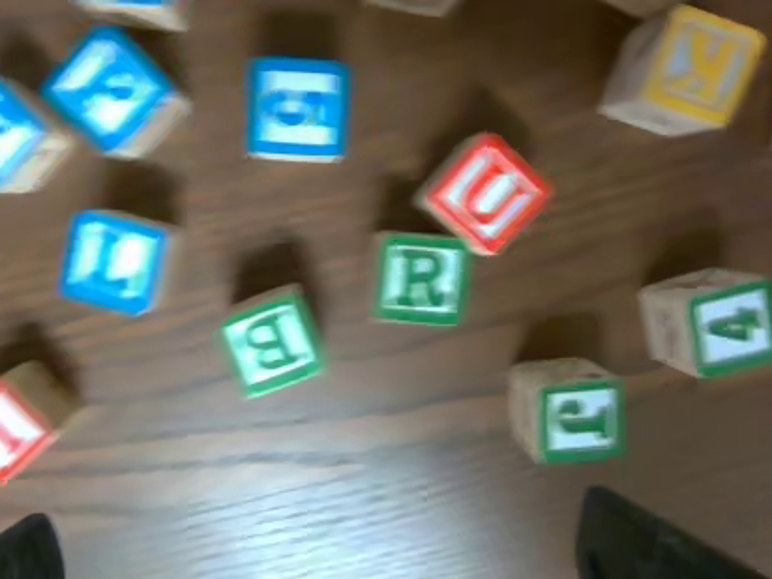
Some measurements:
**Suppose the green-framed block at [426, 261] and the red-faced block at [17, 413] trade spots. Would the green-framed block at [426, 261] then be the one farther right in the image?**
no

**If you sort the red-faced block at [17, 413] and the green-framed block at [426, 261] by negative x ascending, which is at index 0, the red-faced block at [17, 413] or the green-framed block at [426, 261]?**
the green-framed block

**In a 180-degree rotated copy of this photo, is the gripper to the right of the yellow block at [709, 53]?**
yes

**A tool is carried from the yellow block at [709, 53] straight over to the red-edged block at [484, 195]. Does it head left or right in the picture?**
left

